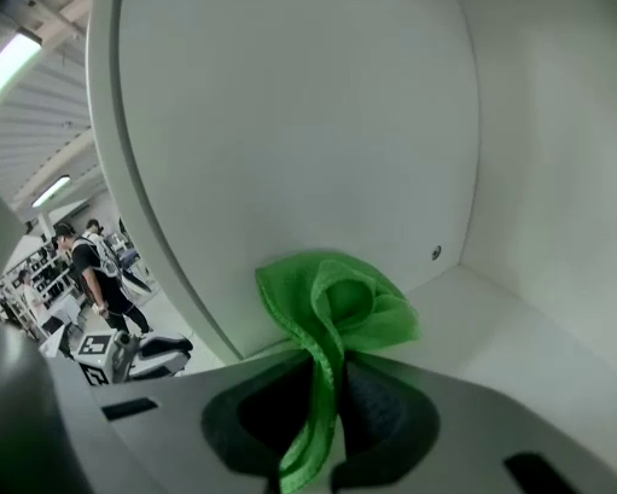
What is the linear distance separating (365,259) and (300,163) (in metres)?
0.075

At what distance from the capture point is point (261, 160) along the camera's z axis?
7.8cm

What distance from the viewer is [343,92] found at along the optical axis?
0.076m

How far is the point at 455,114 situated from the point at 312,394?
224 mm

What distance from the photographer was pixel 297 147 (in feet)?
0.265

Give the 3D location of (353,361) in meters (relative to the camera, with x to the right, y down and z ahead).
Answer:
(0.021, 0.056, 0.078)

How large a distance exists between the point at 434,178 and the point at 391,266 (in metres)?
0.077

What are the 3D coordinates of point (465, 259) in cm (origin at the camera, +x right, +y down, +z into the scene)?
(18.2, 1.1, 17.0)

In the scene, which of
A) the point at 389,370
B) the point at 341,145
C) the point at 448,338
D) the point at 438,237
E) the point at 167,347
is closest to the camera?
the point at 389,370

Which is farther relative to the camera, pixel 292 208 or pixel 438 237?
pixel 438 237

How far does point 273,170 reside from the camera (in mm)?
81

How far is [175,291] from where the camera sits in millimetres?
82

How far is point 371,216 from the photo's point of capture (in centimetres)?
11.1

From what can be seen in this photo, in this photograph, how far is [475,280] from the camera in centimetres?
14.9

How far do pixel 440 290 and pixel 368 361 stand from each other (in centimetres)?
12.9

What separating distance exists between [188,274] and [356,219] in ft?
0.318

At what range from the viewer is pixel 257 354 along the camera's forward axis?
122 millimetres

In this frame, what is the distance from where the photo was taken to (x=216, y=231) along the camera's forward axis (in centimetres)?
8.2

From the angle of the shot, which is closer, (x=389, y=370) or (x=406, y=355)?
(x=389, y=370)

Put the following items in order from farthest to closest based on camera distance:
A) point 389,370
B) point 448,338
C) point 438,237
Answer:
point 438,237
point 448,338
point 389,370

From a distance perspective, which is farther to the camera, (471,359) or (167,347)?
(167,347)

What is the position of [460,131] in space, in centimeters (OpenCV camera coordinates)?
(12.2, -9.9, 10.8)

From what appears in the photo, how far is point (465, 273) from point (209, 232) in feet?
0.780
